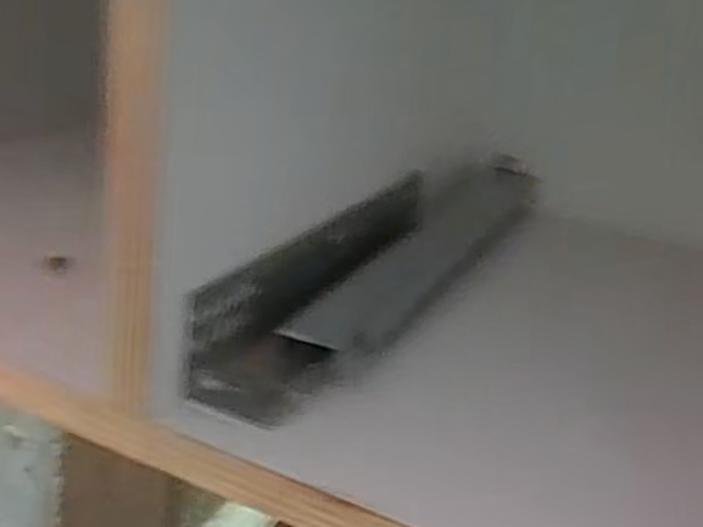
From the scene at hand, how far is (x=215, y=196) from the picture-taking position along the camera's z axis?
25.19 inches

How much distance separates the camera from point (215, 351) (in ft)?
1.099

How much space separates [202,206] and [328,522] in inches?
15.53

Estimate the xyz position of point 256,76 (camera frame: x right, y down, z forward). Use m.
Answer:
(-0.075, -0.148, 0.630)

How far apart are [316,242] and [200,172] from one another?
10.20 inches

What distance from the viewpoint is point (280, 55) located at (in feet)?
2.078

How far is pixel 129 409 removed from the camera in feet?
1.012

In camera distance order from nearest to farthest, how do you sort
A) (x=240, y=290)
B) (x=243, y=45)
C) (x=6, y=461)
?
(x=240, y=290) < (x=243, y=45) < (x=6, y=461)

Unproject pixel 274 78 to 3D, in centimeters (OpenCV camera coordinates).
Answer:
(-6.1, -14.8, 63.8)

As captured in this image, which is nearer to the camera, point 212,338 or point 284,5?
point 212,338

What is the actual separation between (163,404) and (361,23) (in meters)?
0.422

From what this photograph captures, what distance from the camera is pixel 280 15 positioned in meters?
0.619

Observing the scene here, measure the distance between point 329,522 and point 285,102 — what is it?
43.1 centimetres

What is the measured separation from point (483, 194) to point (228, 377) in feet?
1.020

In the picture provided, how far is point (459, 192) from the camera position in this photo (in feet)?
1.899

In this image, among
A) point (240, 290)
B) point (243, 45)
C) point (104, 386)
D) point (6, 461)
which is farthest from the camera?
point (6, 461)

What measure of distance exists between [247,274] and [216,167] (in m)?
0.303

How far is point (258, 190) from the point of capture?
26.03 inches

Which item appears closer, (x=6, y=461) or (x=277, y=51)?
(x=277, y=51)

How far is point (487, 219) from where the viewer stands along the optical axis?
56.4cm

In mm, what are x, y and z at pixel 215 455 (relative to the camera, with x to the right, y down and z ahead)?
(-51, 72, 298)

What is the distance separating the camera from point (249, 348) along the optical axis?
0.351 m

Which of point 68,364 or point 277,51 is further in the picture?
point 277,51
